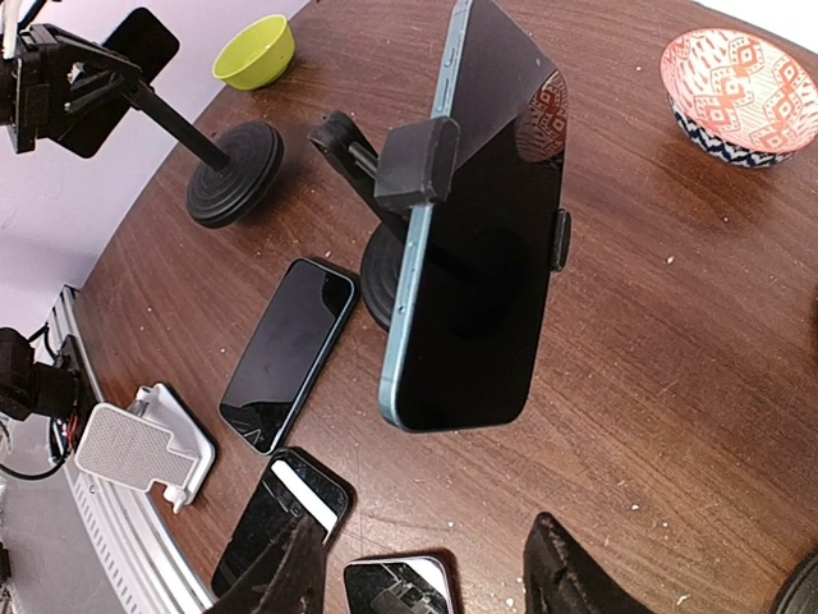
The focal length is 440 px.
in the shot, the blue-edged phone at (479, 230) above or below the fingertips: above
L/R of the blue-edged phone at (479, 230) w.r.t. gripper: right
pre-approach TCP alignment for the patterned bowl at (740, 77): right by 24.3 centimetres and up by 15.0 centimetres
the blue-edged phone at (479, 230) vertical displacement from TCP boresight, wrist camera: up by 5.5 centimetres
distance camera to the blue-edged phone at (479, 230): 13.0 centimetres
